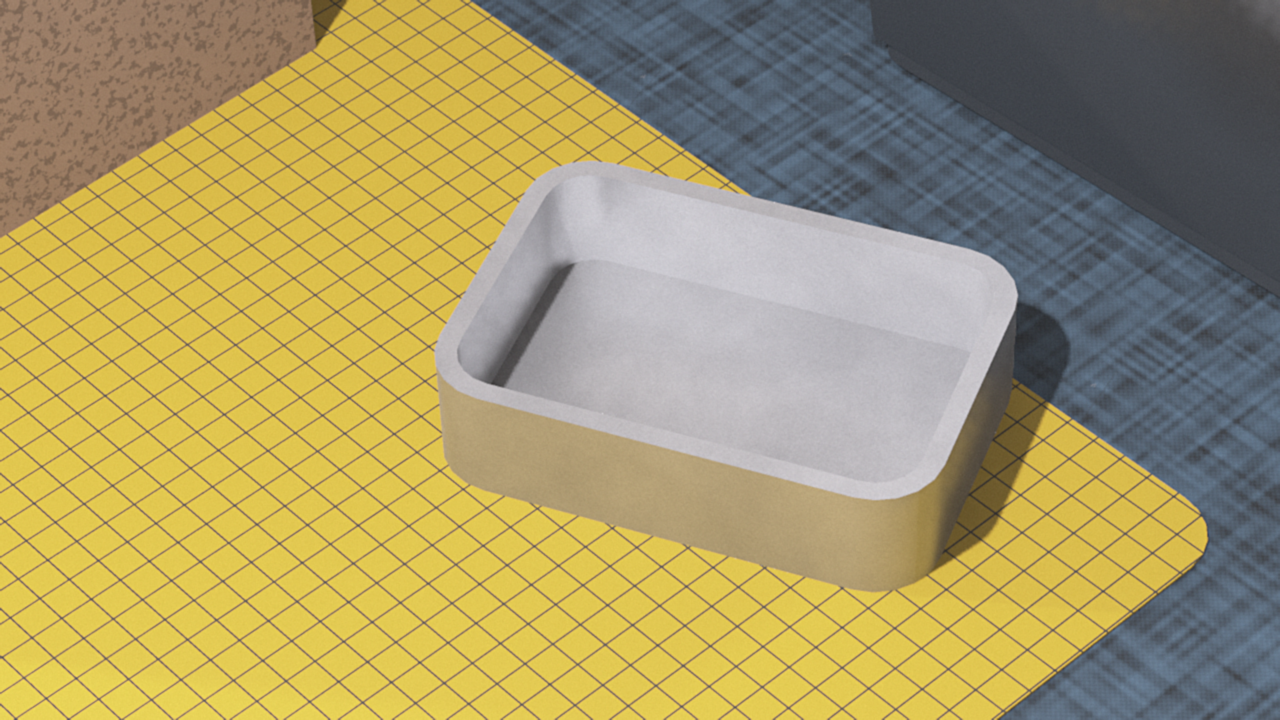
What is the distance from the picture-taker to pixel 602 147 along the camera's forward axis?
1.064 m

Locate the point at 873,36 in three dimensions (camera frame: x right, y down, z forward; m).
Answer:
(0.068, -0.094, 1.097)

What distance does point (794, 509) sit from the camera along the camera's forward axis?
93.1 centimetres

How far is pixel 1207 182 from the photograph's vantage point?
1.002 metres

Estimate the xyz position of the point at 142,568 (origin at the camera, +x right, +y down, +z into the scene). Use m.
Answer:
(-0.127, 0.053, 0.955)

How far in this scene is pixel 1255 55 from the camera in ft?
3.107

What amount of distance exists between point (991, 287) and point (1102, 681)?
11.3 cm

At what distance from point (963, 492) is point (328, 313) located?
0.603 ft

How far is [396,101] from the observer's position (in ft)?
3.545

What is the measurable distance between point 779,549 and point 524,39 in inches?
8.70

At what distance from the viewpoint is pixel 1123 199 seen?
1.040 meters

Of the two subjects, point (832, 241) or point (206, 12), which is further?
point (206, 12)

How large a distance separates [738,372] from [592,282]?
0.053 m

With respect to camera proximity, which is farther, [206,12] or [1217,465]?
[206,12]

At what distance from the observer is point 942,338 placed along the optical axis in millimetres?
999

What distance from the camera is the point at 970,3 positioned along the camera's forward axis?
1033 mm

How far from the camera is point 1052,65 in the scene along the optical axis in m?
1.022

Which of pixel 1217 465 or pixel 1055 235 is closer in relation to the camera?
pixel 1217 465

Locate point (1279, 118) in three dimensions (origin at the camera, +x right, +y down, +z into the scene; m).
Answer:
(0.163, -0.062, 0.957)

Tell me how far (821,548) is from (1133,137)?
0.159m

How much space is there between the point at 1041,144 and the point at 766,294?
9.9cm
